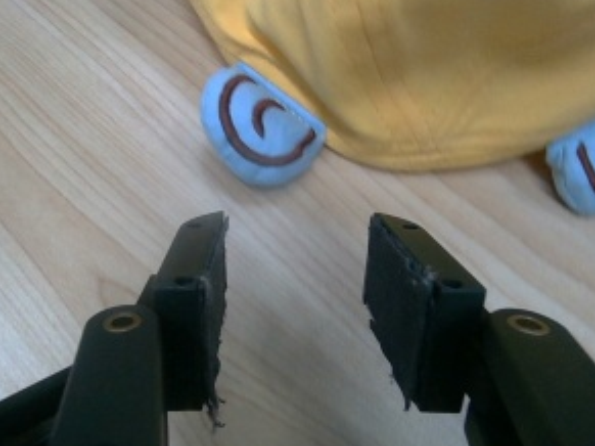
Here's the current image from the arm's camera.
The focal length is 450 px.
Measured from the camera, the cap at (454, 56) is 14.1 centimetres away.
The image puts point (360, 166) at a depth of 16.8 centimetres.
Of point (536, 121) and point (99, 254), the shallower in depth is point (99, 254).
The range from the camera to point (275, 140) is 14.8 centimetres.
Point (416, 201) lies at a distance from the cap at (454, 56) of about 5.0 centimetres.
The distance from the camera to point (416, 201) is 16.6 centimetres.
